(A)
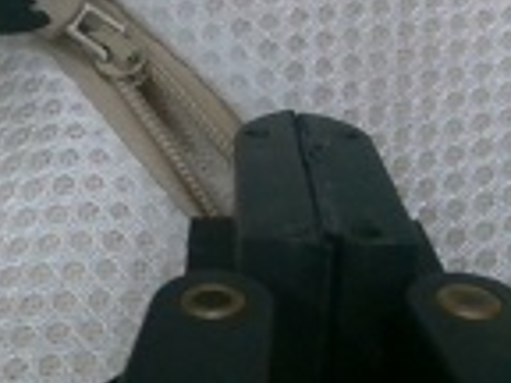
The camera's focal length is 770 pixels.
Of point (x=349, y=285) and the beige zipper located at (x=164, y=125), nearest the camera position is point (x=349, y=285).
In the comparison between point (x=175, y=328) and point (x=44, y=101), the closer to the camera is point (x=175, y=328).
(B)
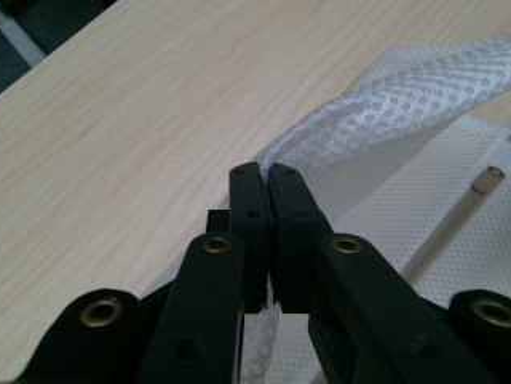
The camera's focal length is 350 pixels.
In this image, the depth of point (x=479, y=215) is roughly 0.248 m.
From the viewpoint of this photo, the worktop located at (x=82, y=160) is 0.299 m away.
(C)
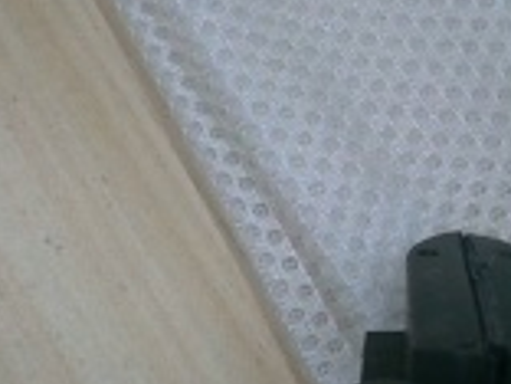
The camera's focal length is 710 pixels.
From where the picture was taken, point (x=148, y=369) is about 0.117 m away.
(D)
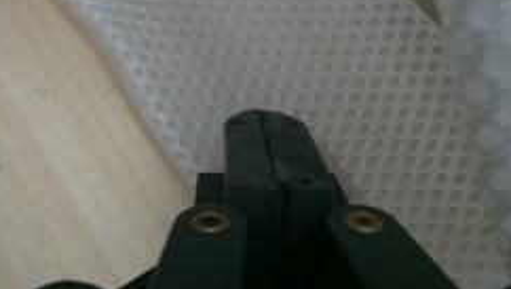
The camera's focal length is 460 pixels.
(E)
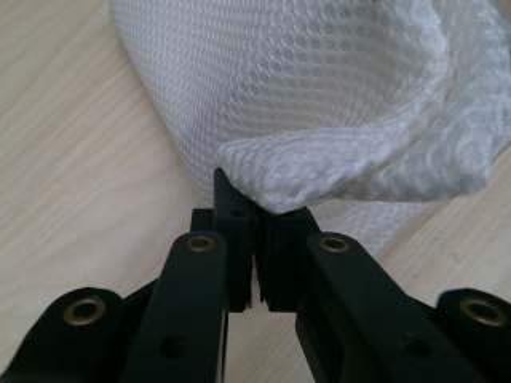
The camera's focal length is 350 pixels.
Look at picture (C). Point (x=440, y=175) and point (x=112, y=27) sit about 0.066 m from each other.
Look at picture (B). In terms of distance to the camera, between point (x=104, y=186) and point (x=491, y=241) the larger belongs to point (x=104, y=186).
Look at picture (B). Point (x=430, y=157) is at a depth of 0.268 m.
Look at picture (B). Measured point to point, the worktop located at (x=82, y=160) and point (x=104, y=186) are 0.036 m apart.
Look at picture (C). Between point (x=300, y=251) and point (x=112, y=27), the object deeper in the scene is point (x=112, y=27).
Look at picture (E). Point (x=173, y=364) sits 0.046 m from the camera.
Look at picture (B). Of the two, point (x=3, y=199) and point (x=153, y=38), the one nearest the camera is point (x=3, y=199).
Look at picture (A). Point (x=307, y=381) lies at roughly 0.075 m from the camera.
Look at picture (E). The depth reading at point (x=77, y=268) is 0.158 m.
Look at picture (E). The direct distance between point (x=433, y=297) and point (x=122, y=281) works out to 0.139 m.
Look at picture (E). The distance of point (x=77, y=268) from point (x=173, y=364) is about 0.134 m.
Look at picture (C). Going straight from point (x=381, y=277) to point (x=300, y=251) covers 0.012 m.
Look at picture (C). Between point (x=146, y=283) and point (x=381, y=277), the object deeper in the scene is point (x=146, y=283).
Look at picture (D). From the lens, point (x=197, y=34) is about 0.110 m away.
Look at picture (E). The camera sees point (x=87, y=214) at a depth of 0.166 m.
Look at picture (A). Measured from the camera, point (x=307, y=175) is 0.083 m away.
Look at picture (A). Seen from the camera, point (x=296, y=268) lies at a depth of 0.073 m.
